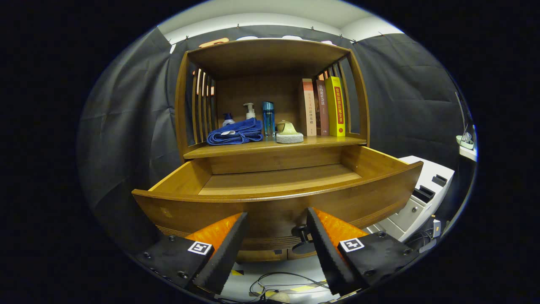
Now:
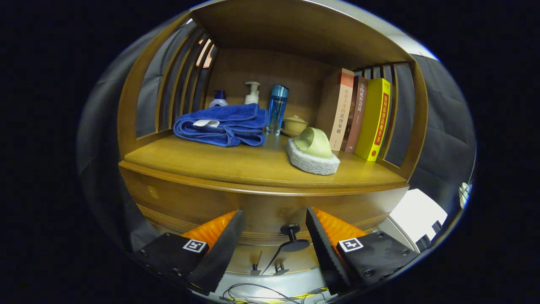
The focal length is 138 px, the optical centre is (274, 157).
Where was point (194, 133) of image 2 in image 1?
[222, 140]
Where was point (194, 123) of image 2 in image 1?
[221, 134]
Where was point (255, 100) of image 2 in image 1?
[253, 115]
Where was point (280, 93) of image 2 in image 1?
[268, 107]
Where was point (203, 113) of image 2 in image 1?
[224, 128]
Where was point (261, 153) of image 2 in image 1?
[262, 142]
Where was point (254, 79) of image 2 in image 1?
[248, 100]
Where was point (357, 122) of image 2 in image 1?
[324, 113]
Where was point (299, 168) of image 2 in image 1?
[280, 142]
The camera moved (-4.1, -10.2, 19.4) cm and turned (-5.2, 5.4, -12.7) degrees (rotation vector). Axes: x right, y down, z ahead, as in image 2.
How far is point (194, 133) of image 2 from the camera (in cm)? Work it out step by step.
In image 1: (222, 140)
Lens distortion: too large to triangulate
Estimated depth ≈ 24.4 cm
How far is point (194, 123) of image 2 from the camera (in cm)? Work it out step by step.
In image 1: (221, 134)
Lens distortion: too large to triangulate
Estimated depth ≈ 22.6 cm
